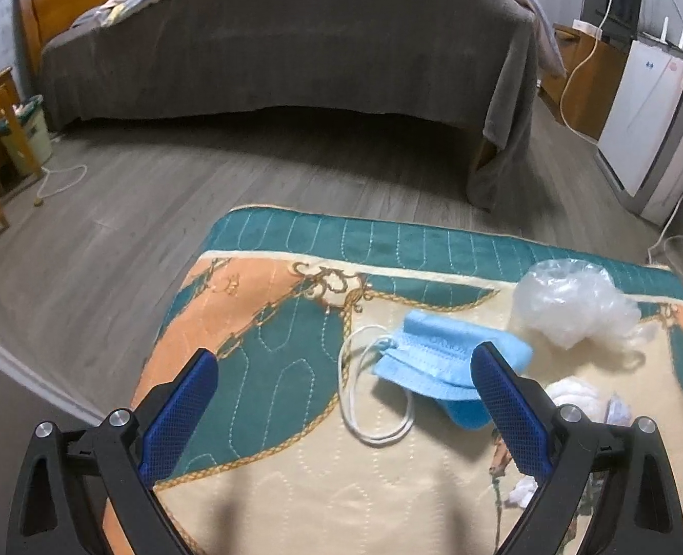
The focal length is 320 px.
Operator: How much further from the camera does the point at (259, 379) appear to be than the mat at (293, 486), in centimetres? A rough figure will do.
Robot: 3 centimetres
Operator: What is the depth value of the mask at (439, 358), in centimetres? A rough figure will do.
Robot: 16 centimetres
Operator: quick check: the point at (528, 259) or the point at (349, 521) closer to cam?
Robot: the point at (349, 521)
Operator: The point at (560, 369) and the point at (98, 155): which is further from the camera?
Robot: the point at (98, 155)
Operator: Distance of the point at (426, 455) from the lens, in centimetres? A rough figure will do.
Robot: 14 centimetres
